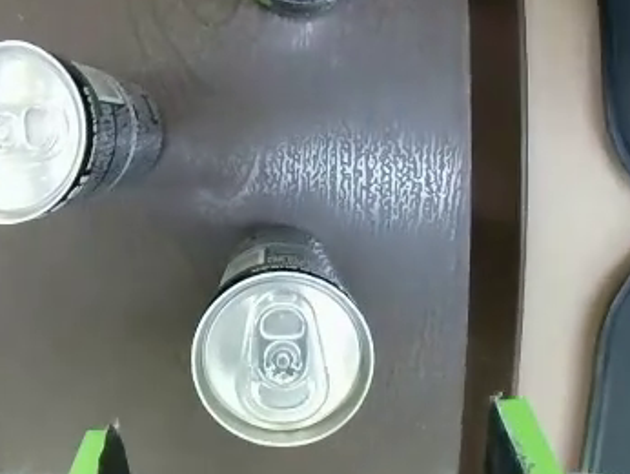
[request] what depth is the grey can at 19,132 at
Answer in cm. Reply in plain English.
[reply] The distance from the camera to the grey can at 19,132 is 17.2cm.
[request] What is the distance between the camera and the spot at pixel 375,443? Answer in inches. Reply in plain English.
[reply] The estimated depth of the spot at pixel 375,443 from the camera is 12.4in.
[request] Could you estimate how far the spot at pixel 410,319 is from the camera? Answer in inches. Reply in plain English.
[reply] From the lens, the spot at pixel 410,319 is about 12.0in away.
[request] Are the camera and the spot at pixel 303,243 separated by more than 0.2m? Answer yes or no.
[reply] yes
